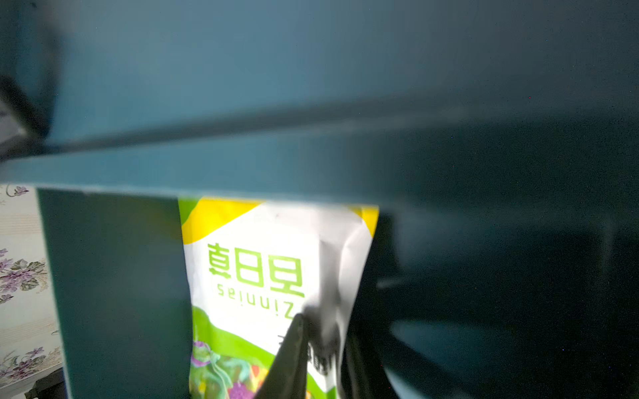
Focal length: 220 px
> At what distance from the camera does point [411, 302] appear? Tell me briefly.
The camera is separated from point [411, 302] by 0.083 m.
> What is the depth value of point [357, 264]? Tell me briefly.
Along the camera's viewing axis, point [357, 264] is 0.080 m out.
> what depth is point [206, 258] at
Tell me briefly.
Seen from the camera, point [206, 258] lies at a depth of 0.106 m.
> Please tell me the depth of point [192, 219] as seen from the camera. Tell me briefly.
In this image, the depth of point [192, 219] is roughly 0.106 m.
